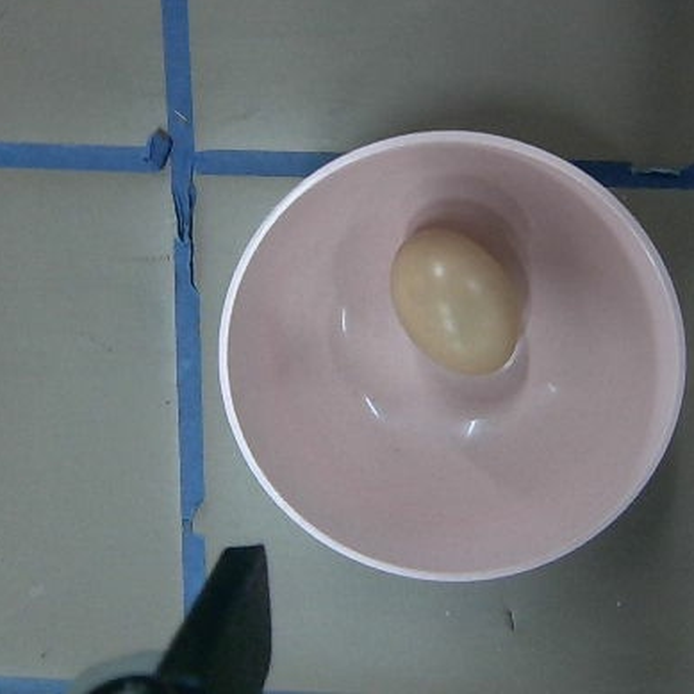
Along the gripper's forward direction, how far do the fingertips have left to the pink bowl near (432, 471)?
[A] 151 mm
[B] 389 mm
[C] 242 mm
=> A
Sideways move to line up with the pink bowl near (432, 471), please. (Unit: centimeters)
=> left: 1.9 cm
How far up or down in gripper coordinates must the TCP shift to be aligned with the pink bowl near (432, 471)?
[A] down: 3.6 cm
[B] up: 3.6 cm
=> A
